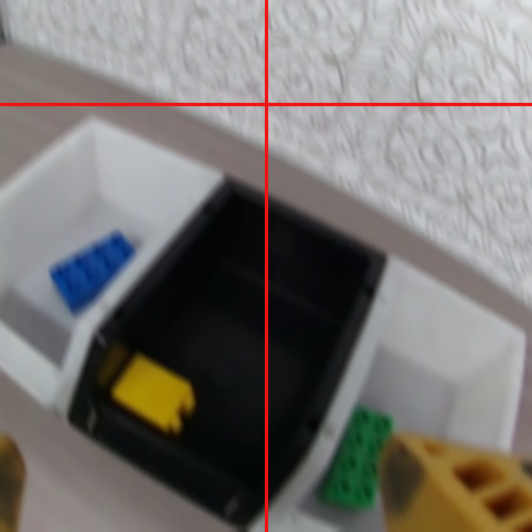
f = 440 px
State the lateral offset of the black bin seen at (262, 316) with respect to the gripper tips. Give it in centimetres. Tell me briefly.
3.9 centimetres right, roughly.
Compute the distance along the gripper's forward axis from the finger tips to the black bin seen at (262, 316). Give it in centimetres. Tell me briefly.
19.8 centimetres or so.
